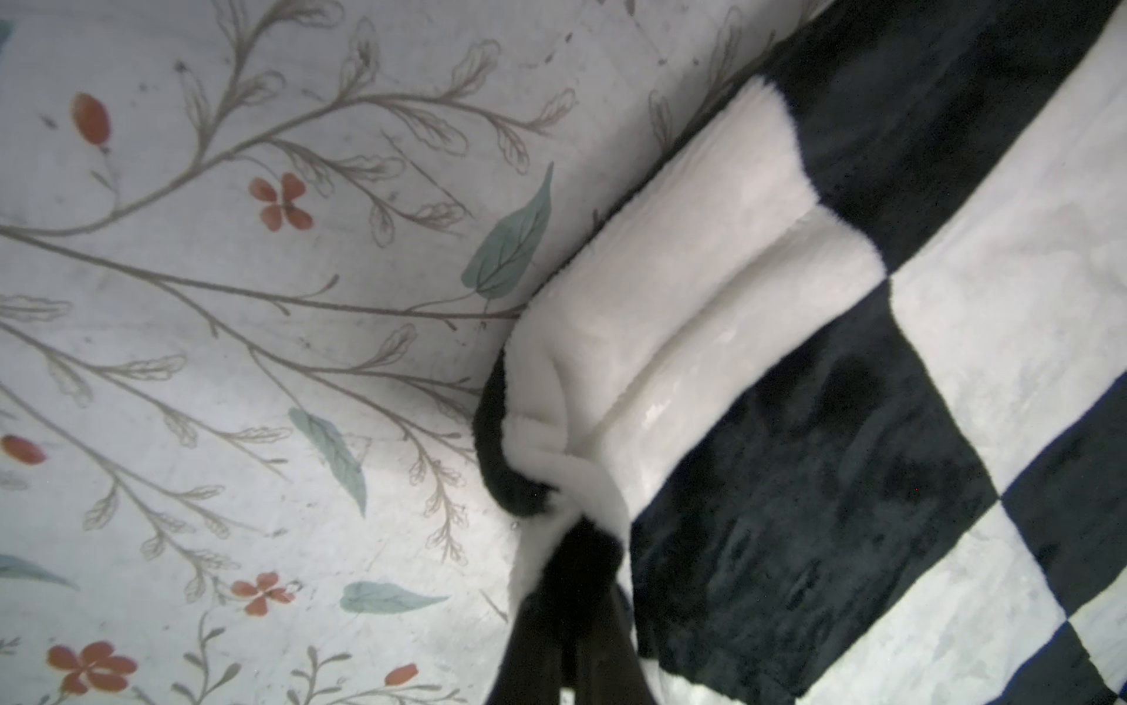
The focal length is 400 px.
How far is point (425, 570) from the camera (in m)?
0.13
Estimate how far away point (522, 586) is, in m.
0.09
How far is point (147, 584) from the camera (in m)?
0.11
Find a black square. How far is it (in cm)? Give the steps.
Pixel: (831, 488)
Opposite edges: (657, 656), (933, 386)
Apparent size = √((933 - 657)² + (656 - 386)²) = 386 px
True size ≈ 14.5 cm
Depth = focal length · true size / apparent size = 400 · 14.5 / 386 = 15.0 cm
